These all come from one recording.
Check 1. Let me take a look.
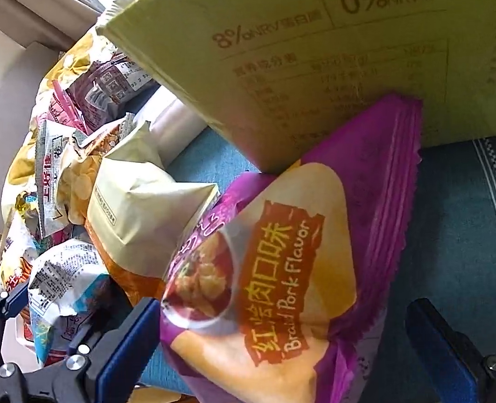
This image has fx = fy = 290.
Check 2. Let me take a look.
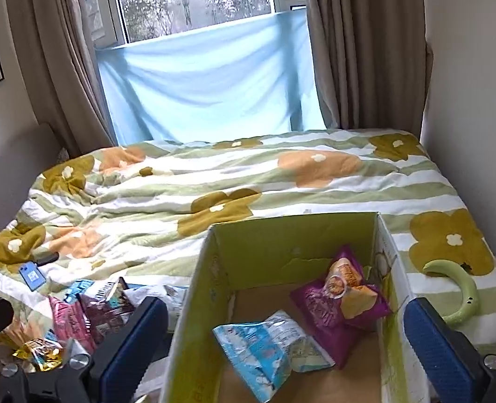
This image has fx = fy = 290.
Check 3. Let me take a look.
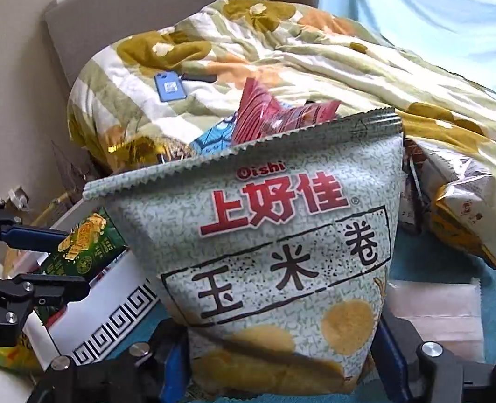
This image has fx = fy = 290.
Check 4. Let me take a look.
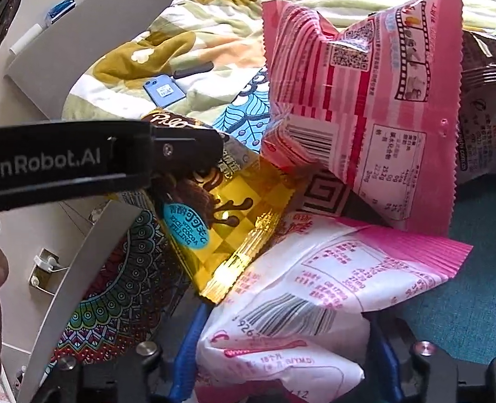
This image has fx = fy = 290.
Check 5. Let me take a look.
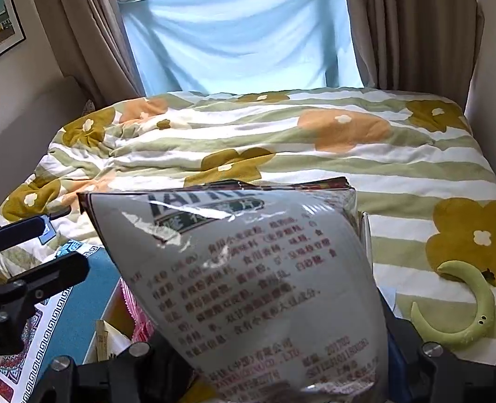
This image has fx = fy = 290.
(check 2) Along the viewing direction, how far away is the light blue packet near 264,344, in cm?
approximately 31.1 cm
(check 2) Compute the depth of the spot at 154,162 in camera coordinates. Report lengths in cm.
approximately 128.5 cm
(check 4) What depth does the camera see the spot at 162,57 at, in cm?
approximately 73.5 cm
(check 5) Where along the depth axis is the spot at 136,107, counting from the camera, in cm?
approximately 130.6 cm
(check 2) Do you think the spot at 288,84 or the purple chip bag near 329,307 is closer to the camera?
the purple chip bag near 329,307
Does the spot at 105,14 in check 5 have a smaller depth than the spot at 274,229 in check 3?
no
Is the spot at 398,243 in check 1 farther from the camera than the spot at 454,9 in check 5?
no
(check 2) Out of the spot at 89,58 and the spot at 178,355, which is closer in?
the spot at 178,355
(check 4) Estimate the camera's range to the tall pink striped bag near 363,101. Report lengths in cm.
approximately 9.0 cm
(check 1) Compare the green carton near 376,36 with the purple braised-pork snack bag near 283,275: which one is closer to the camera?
the green carton
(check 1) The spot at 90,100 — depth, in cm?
approximately 27.7 cm
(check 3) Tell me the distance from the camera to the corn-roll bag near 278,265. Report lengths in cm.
approximately 7.9 cm
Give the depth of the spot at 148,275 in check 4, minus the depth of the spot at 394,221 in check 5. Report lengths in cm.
-45.4 cm
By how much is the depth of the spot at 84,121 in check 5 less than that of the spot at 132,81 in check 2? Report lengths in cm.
21.8 cm
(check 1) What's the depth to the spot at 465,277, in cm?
approximately 8.9 cm
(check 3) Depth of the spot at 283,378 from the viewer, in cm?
approximately 7.6 cm
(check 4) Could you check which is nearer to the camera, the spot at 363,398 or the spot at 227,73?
the spot at 363,398
